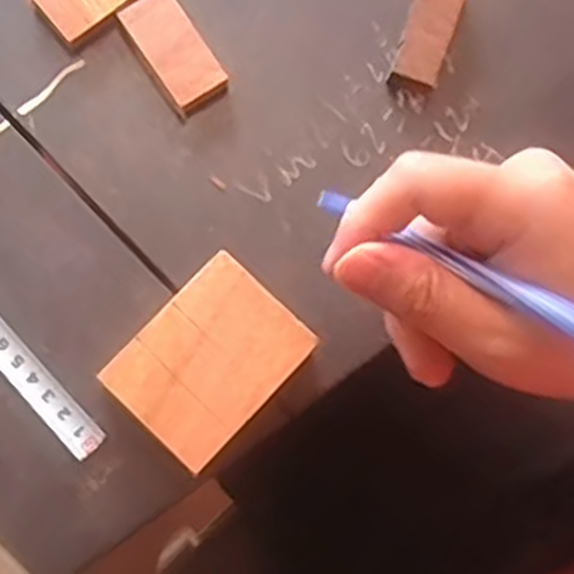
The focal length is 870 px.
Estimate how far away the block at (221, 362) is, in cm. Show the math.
Edge pixels: (275, 296), (145, 429)
Actual span ≈ 7.6 cm
Span in the image = √((275 − 145)² + (429 − 296)²) = 186 px
Distance from the camera = focal length × actual span / span in the image = 870 × 7.6 / 186 = 35.5 cm
